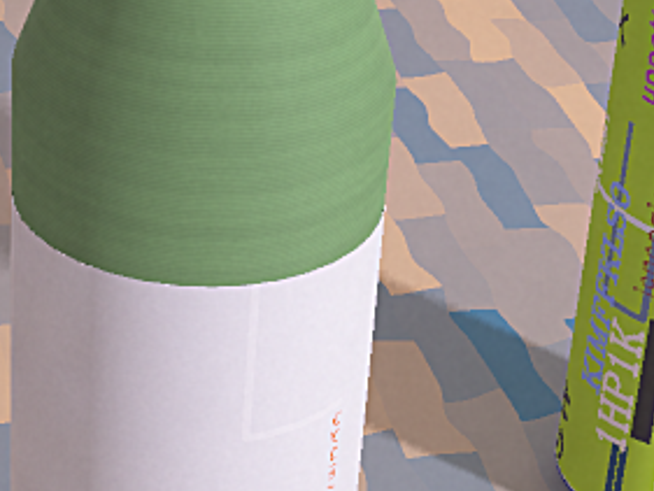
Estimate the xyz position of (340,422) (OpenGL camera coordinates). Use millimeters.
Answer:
(2, -29, -358)

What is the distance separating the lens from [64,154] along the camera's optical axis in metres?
0.325

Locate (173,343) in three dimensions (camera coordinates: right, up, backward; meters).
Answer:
(-0.023, -0.015, -0.333)

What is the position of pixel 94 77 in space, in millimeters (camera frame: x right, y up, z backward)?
(-34, 25, -318)

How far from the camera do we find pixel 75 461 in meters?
0.351

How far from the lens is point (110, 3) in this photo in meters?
0.316

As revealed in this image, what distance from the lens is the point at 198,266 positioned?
32.6 cm

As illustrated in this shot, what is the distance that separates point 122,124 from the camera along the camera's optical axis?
317 millimetres

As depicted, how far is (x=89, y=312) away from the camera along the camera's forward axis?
0.335 metres

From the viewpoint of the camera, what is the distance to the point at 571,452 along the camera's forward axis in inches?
18.48

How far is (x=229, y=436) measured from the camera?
343 millimetres

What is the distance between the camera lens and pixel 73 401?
34.6 centimetres
